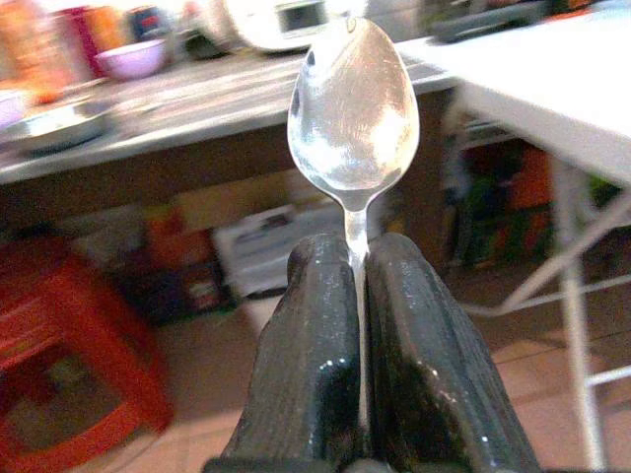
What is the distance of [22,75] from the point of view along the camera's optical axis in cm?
96.7

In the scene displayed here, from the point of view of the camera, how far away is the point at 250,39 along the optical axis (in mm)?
834

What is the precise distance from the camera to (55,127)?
59.0 centimetres

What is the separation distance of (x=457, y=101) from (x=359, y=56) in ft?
1.608

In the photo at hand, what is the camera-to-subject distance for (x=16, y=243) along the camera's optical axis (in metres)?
0.889

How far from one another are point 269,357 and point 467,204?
41.63 inches

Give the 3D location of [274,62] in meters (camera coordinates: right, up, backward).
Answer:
(-0.085, 0.346, -0.825)

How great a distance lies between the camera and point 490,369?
0.203 feet

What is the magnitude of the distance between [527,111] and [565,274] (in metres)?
0.400

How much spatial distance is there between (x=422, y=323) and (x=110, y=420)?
3.259ft

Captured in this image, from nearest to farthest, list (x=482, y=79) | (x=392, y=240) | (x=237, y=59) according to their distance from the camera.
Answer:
(x=392, y=240) → (x=482, y=79) → (x=237, y=59)

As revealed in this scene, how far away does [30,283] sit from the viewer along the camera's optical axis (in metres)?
0.779

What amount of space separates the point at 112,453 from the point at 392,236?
1.075m

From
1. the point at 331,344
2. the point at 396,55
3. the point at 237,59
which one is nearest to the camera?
the point at 331,344

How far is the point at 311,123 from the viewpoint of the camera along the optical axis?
11.7 cm

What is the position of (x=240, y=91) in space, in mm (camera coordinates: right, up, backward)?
(-122, 226, -649)

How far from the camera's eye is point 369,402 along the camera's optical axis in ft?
0.240

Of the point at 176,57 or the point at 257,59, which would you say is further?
the point at 176,57

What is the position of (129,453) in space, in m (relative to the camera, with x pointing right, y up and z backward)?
(-0.422, -0.506, -0.908)

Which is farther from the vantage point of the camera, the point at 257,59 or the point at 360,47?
the point at 257,59

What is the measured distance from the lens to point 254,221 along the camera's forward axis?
1.079 metres

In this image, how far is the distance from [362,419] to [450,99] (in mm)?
562

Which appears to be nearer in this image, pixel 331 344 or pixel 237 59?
pixel 331 344
